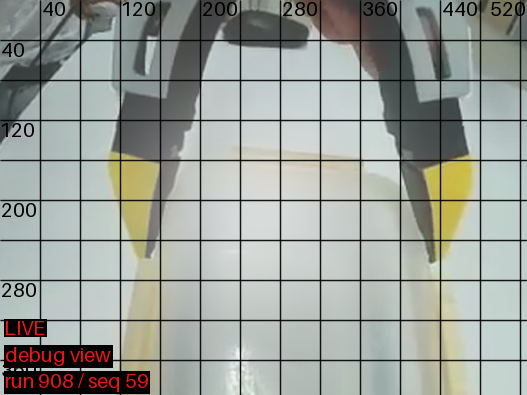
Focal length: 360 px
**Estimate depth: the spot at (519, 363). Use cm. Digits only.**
17.6

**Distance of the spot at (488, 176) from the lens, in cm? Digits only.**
29.5

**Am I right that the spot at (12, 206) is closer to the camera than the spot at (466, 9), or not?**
Yes.

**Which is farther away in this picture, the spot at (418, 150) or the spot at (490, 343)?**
spot at (490, 343)

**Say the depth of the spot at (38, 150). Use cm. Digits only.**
27.9

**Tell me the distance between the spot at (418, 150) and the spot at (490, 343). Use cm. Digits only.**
15.7

